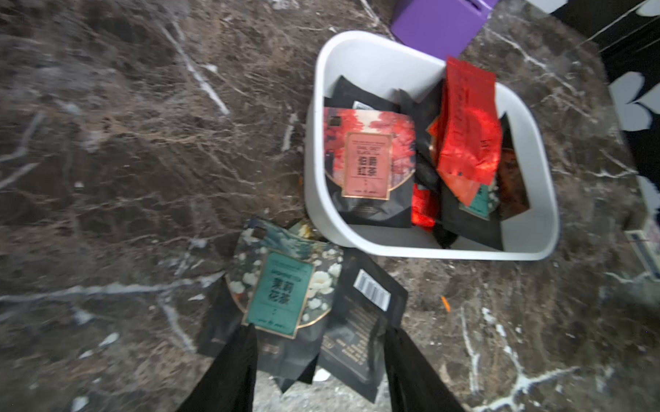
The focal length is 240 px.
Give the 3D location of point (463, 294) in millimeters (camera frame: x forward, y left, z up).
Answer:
(255, -137, -85)

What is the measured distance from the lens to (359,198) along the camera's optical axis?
0.200 m

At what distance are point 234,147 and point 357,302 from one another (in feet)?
0.508

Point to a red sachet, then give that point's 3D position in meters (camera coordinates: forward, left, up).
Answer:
(469, 128), at (0.209, -0.119, 0.062)

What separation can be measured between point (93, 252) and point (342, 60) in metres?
0.219

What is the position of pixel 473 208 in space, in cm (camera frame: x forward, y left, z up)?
(21.7, -12.5, -0.2)

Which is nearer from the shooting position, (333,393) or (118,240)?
(118,240)

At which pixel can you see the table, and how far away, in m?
(116, 177), 0.164 m

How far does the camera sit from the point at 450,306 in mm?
246

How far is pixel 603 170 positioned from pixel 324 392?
575 mm

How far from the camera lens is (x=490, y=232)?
0.721 ft

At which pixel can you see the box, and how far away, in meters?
(362, 56), 0.210 meters

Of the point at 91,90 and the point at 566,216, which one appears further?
the point at 566,216

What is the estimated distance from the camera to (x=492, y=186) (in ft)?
0.762

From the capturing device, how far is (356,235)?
15.0cm

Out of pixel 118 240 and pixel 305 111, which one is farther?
pixel 305 111

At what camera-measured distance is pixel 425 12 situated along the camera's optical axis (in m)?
0.278

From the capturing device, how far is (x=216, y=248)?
17.8 centimetres

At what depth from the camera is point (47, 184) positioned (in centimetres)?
15.0
